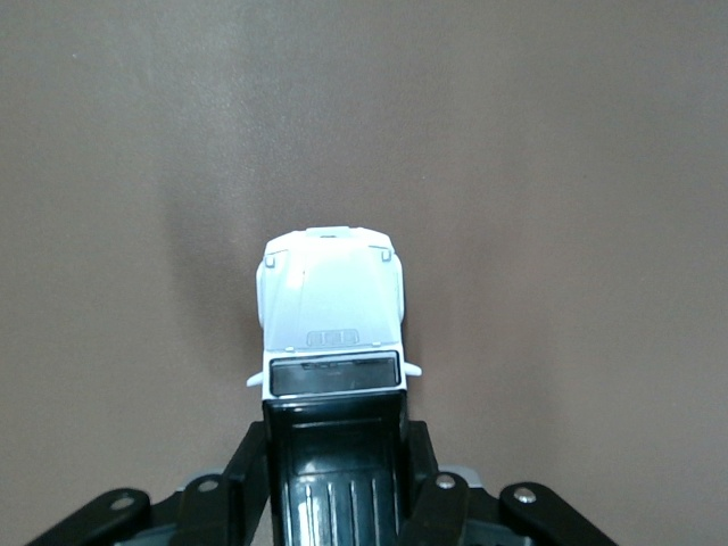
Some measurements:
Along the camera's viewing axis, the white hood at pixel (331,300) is 147 mm out.
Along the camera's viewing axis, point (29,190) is 165 mm out.
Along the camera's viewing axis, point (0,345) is 167 mm out.
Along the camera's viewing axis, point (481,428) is 188 mm out.
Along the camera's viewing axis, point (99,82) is 165 mm out.
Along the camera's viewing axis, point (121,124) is 166 mm out.
